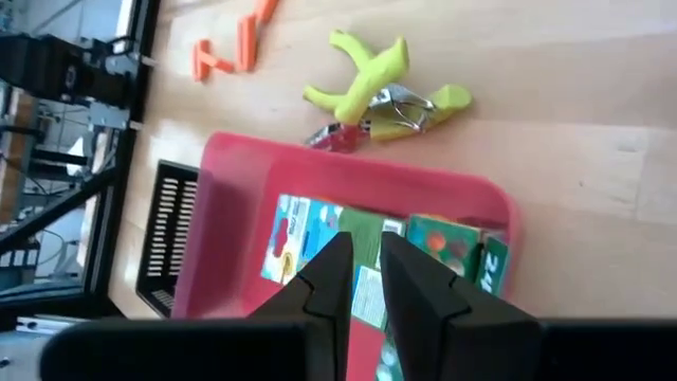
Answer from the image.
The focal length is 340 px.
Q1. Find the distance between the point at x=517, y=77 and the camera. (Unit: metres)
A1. About 0.211 m from the camera.

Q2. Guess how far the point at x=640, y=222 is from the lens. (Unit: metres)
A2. Roughly 0.168 m.

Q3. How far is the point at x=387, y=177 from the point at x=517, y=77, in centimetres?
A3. Best guess: 10.7 cm.

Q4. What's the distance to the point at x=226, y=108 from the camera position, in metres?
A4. Maybe 0.411 m.

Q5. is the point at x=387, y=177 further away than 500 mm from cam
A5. No.

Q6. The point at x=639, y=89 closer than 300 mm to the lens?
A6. Yes.

